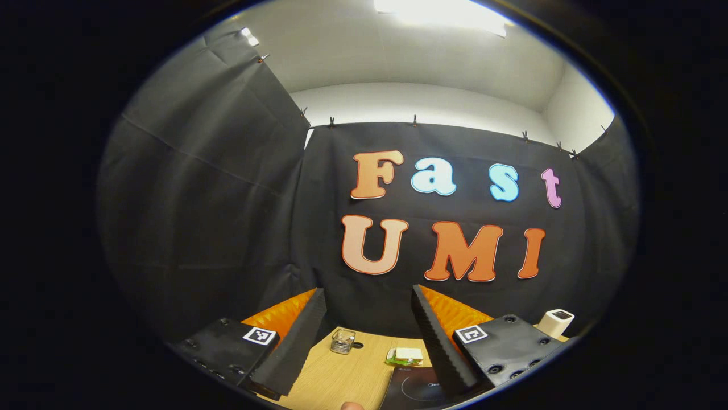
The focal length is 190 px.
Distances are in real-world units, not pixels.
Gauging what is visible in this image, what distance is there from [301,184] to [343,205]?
0.950ft

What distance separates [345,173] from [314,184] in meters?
0.193

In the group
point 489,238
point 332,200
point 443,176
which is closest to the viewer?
point 489,238

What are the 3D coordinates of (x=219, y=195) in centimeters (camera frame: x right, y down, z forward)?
(-49.8, -4.5, 48.4)

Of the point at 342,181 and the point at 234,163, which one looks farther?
the point at 342,181

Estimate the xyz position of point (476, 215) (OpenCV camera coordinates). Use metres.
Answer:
(0.548, 0.050, 0.761)

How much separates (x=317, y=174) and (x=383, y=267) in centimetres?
70.2

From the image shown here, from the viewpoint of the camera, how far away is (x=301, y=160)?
1080 millimetres

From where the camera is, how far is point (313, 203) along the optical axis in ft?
3.247

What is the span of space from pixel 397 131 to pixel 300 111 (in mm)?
668

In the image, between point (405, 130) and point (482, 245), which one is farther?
point (405, 130)

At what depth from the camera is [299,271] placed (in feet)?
2.828

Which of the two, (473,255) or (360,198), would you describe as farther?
(360,198)

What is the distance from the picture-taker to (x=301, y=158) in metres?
1.082

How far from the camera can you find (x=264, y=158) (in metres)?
0.726

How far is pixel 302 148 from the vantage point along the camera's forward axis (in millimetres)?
1088

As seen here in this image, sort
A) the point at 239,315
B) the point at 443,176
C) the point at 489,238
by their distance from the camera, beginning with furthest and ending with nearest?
the point at 443,176 → the point at 489,238 → the point at 239,315

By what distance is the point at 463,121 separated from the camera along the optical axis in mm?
1665

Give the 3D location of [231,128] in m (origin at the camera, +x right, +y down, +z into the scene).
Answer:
(-0.501, -0.337, 0.496)

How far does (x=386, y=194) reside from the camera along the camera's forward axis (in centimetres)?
93.2

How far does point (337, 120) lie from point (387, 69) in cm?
138.2

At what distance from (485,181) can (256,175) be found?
43.65 inches

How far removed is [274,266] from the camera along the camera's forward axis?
76.7 centimetres
